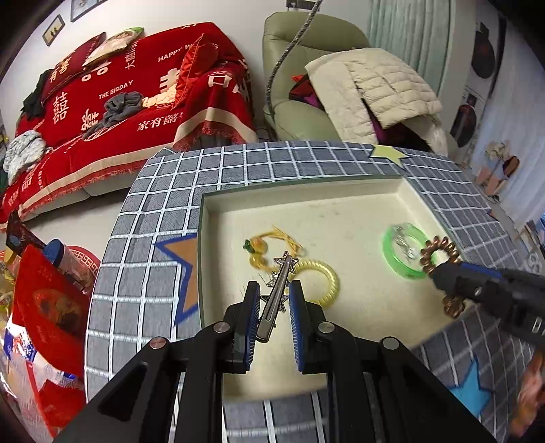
line length pixel (243,408) to the tray at pixel (273,392) (inches)	1
the silver star hair clip at pixel (278,295) → pixel (399,196) length (inches)	11
the silver star hair clip at pixel (278,295) observed depth (inches)	5
viewer distance to pixel (399,196) (inches)	11
distant one of pixel (121,206), the tray at pixel (273,392)	pixel (121,206)
